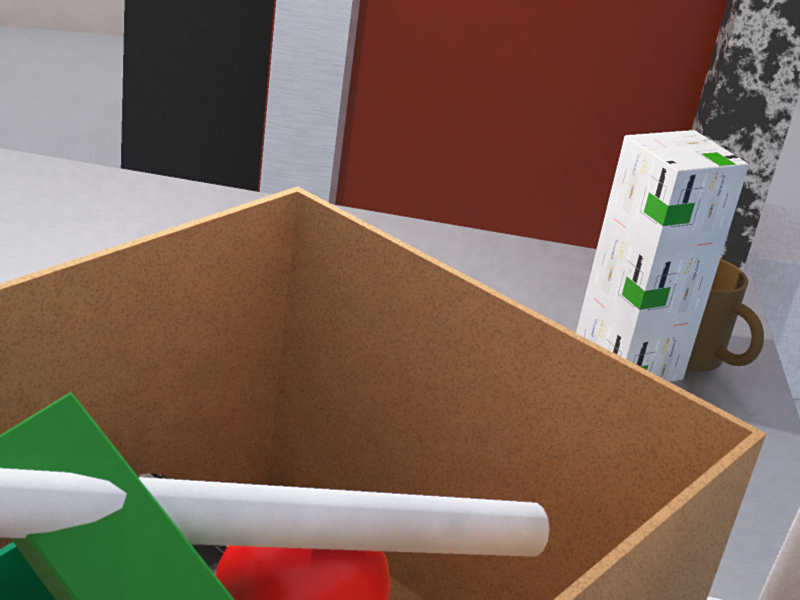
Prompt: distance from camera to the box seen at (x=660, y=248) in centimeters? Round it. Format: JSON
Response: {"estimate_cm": 89}

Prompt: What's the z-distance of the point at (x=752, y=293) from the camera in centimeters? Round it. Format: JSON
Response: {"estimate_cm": 114}

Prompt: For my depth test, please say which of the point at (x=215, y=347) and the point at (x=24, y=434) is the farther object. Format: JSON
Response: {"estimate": "point at (x=215, y=347)"}

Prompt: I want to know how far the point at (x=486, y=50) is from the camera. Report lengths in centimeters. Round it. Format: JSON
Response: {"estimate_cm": 197}

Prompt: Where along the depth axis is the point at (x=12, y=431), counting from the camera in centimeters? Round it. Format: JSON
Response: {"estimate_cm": 45}

